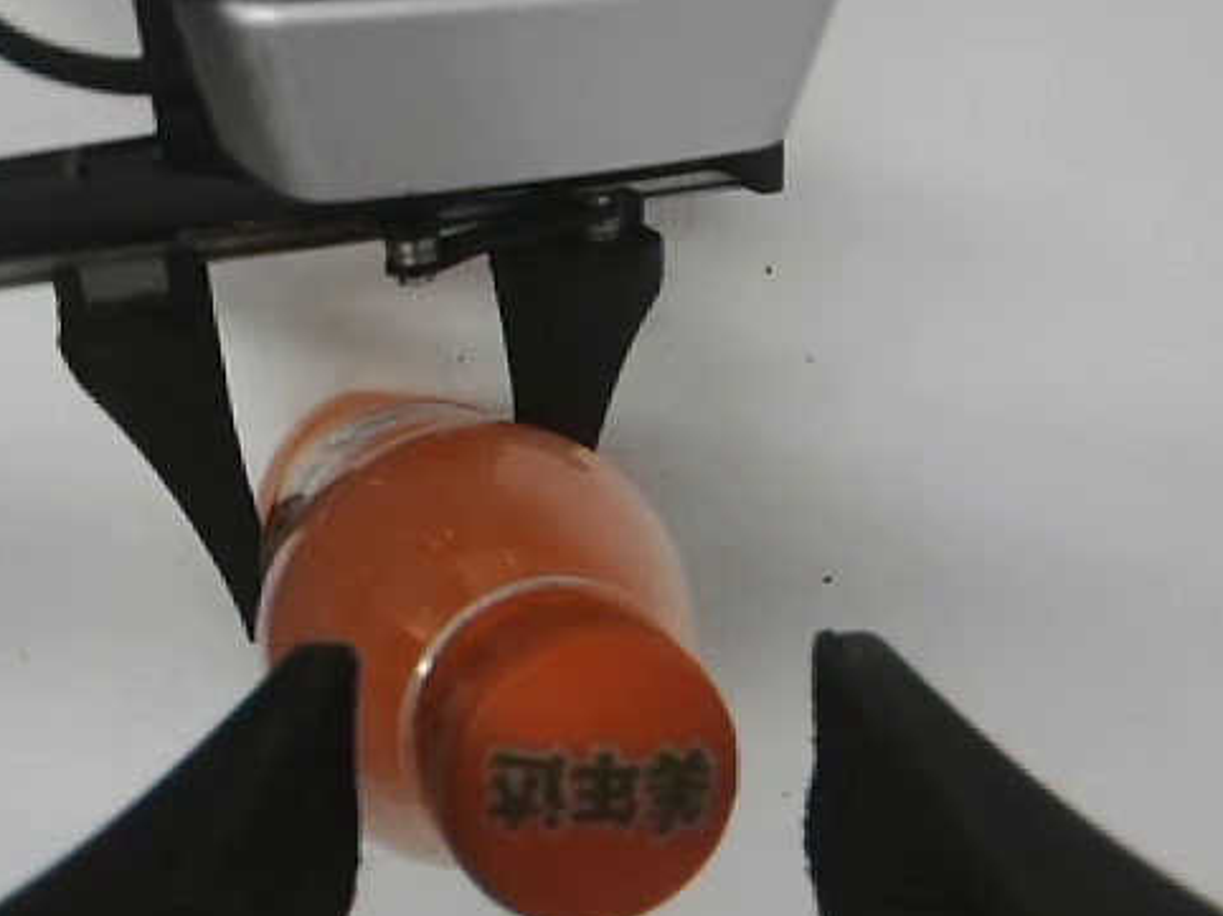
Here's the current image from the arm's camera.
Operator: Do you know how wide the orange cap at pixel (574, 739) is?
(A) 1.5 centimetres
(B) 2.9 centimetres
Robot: (B) 2.9 centimetres
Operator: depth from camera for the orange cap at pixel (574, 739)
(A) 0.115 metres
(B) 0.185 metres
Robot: (A) 0.115 metres
